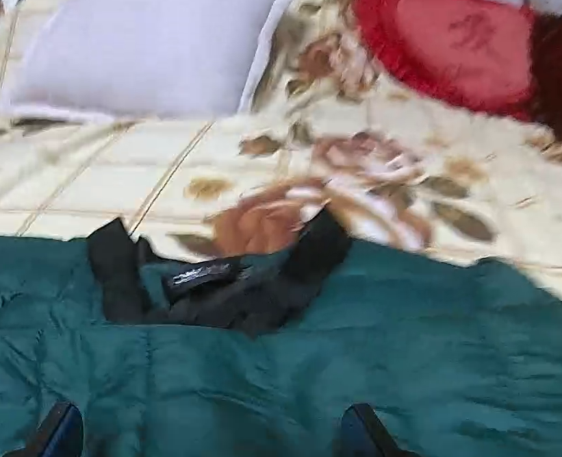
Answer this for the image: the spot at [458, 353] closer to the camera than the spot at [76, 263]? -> yes
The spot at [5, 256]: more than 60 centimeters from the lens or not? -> no
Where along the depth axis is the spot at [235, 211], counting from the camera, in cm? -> 34.9 centimeters
